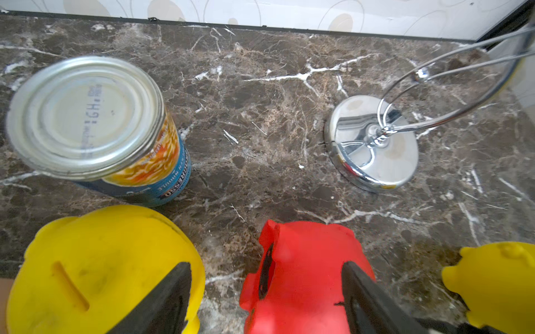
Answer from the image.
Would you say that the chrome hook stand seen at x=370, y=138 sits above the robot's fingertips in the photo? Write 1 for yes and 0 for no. 1
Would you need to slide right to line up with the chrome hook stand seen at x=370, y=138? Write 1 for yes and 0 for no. 1
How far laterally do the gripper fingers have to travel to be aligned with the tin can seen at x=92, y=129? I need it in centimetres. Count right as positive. -10.9
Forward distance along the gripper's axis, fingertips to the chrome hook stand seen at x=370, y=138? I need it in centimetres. 19.6
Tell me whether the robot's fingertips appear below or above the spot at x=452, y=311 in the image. above
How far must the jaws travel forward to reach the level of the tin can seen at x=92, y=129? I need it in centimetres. 5.2
